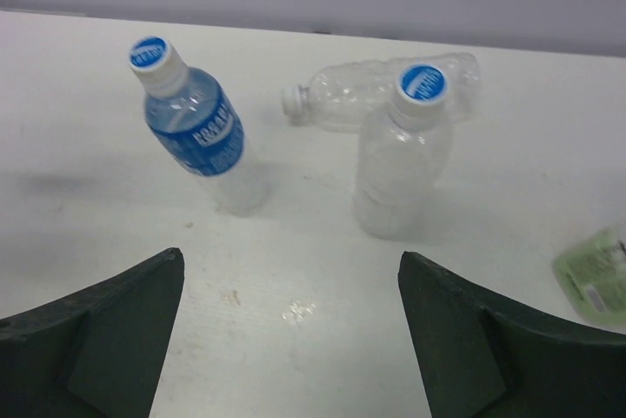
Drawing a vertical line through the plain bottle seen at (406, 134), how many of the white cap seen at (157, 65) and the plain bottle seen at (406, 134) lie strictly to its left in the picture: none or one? one
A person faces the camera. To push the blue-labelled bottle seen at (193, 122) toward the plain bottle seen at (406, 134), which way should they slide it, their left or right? left
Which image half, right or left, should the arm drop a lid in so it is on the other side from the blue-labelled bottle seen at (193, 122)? right
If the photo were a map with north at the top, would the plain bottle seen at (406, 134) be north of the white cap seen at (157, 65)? no
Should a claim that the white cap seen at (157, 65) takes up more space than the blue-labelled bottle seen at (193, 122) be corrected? yes
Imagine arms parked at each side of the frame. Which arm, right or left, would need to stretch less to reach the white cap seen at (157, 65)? left
